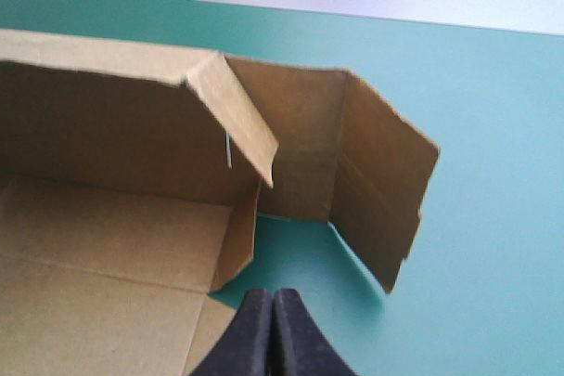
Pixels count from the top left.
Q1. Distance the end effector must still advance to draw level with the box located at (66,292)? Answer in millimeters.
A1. 253 mm

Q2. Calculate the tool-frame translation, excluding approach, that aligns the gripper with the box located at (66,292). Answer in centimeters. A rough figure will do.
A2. left 18 cm / down 15 cm

